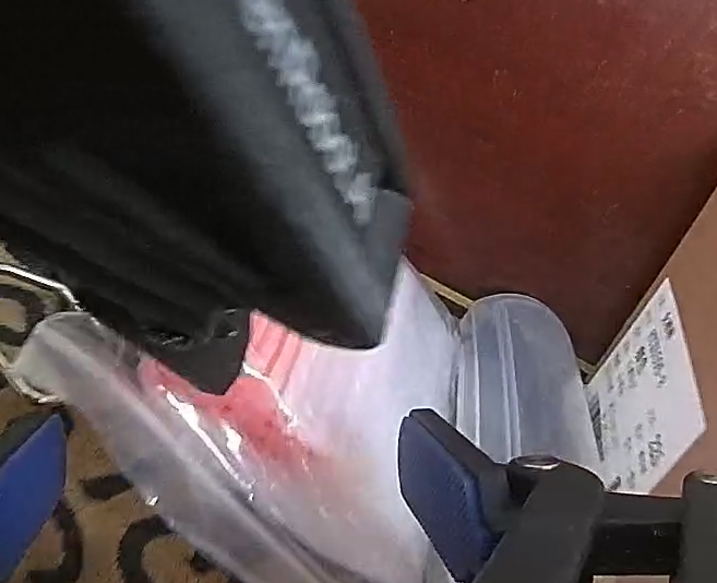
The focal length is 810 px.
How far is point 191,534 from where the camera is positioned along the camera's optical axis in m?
0.164

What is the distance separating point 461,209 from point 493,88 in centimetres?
4.3

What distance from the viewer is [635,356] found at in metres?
0.257

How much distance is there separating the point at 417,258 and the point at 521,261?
36 millimetres

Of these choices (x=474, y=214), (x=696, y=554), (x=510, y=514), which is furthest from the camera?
(x=474, y=214)

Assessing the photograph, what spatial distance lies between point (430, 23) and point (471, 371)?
0.359ft

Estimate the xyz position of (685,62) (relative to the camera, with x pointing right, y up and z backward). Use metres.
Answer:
(0.109, 0.072, -0.244)

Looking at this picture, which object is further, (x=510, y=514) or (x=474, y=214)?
(x=474, y=214)

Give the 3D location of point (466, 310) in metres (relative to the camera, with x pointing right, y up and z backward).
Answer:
(0.038, -0.007, -0.288)

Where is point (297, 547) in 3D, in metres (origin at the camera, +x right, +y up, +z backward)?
(-0.012, -0.055, -0.169)

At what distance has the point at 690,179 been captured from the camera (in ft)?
0.855

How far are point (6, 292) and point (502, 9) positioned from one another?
172 millimetres

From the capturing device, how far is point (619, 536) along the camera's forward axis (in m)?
0.092

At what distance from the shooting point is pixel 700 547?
0.079 m

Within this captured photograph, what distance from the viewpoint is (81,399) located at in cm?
14.4

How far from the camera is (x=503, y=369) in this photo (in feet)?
0.791

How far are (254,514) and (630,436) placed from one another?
124 millimetres

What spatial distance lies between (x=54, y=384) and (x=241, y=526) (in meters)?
0.050

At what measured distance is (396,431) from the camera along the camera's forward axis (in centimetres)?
20.3

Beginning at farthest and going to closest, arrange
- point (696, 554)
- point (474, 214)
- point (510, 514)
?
point (474, 214)
point (510, 514)
point (696, 554)

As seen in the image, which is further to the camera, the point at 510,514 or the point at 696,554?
the point at 510,514

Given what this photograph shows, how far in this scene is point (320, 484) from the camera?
172 millimetres
